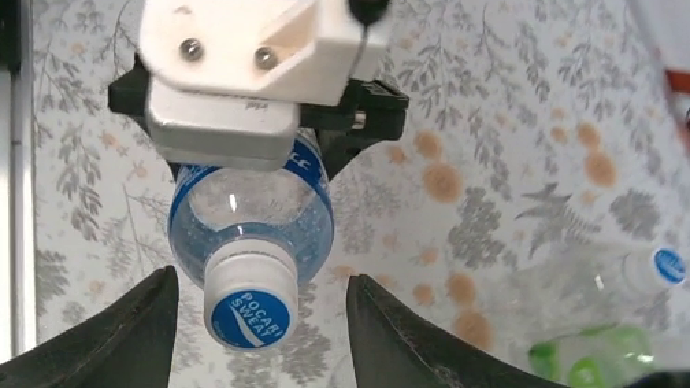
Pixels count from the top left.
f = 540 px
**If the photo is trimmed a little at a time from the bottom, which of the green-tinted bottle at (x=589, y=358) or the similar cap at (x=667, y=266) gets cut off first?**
The green-tinted bottle.

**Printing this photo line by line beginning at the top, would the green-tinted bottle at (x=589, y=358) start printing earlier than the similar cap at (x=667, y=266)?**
No.

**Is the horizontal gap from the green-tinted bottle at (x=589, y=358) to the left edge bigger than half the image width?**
Yes.

